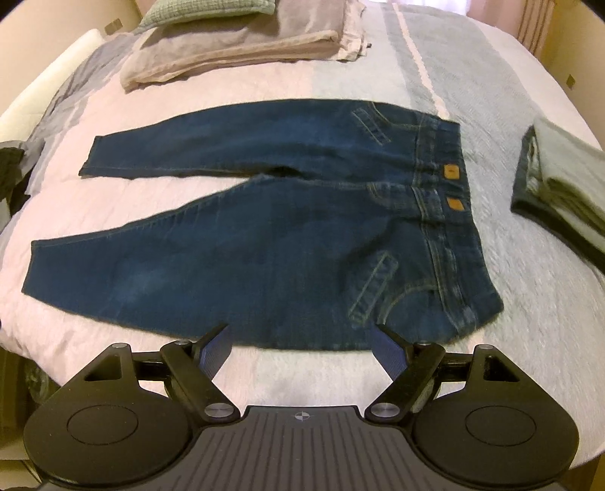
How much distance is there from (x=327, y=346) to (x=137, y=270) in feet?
0.96

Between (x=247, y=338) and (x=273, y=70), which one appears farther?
(x=273, y=70)

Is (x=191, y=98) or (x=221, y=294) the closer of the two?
(x=221, y=294)

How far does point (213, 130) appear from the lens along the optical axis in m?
0.48

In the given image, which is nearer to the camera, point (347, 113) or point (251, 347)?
point (251, 347)

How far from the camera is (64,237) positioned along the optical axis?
0.45 metres

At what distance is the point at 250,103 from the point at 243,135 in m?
0.10

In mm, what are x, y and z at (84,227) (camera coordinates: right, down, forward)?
(-437, -65, 462)

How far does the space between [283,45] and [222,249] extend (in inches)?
21.78

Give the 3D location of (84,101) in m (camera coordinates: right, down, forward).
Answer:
(-0.817, -0.618, 0.727)

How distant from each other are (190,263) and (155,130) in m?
0.39

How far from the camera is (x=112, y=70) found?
79.5 centimetres

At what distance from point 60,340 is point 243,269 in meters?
0.37

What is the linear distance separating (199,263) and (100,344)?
0.21 m

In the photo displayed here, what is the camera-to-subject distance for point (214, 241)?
0.36 meters

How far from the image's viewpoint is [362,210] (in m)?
0.35

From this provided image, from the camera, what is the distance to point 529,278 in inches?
11.01

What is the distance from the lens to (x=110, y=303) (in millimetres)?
358

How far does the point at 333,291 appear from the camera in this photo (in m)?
0.31

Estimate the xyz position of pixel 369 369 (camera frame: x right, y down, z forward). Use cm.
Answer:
(8.3, 11.8, 27.5)

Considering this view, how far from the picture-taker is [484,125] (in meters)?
0.41
